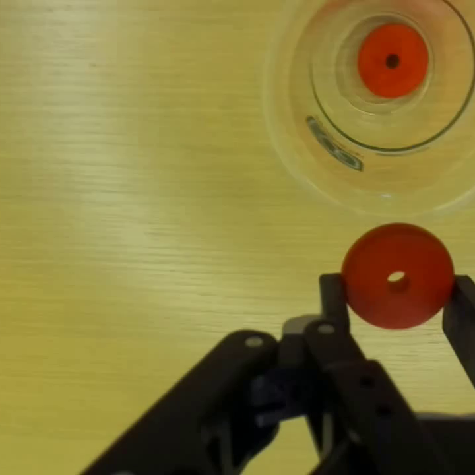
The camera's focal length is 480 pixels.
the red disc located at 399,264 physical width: 3.5 centimeters
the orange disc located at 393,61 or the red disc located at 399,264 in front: the red disc
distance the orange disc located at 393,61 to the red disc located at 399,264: 14.3 centimeters
